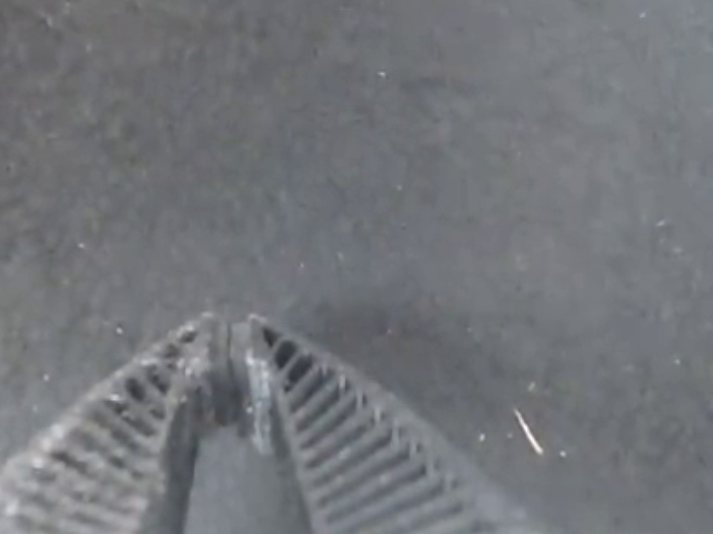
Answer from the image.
Q1. how far away is the point at (380, 477) from the camera in this shot
A1. 3.8 in

Q2. Please tell me the depth of the point at (510, 316) as seen from the camera.
A2. 6.2 in

Q3. In this picture, how far from the camera is the point at (75, 494)?
A3. 3.6 in

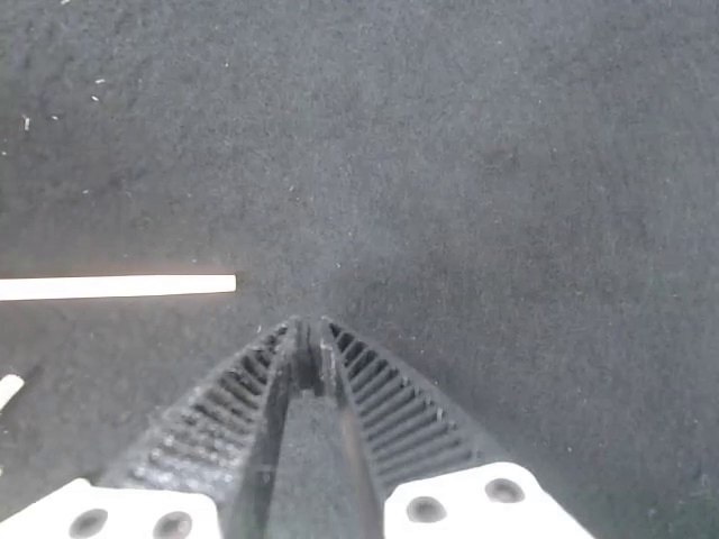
Q4. how far away is the point at (642, 202) from the camera in this shot
A4. 6.0 in

Q5. Please tell me the depth of the point at (691, 436) as seen from the camera.
A5. 5.7 in

Q6. In this picture, how far from the camera is the point at (361, 173)?
A6. 6.1 in

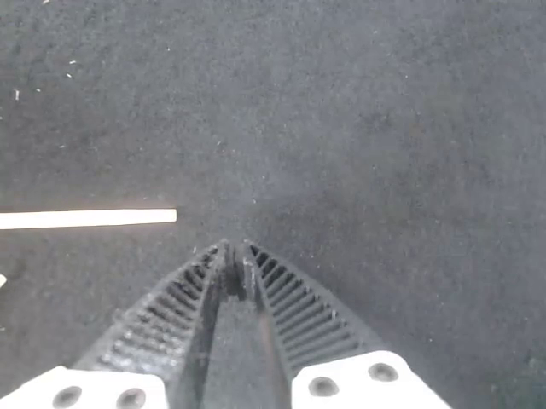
Q7. how far away is the point at (51, 190) from the camera in this shot
A7. 6.0 in

Q8. Please tell me the depth of the point at (195, 16) as seen from the camera.
A8. 6.3 in

Q9. In this picture, how far from the camera is the point at (74, 259)?
A9. 5.9 in

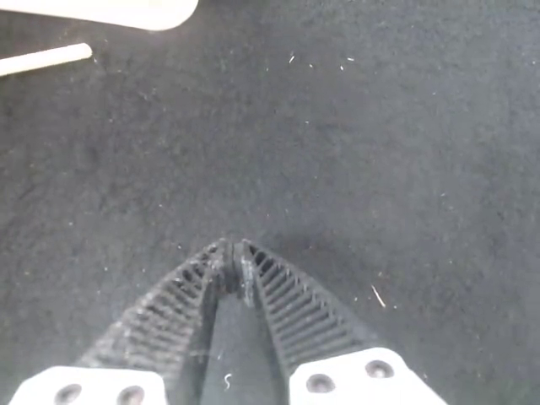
Q10. how far away is the point at (407, 178) from the camera in this shot
A10. 6.3 in

Q11. Please tell me the depth of the point at (101, 28) as seen from the camera.
A11. 6.4 in

Q12. In this picture, how far from the camera is the point at (502, 363)?
A12. 5.9 in

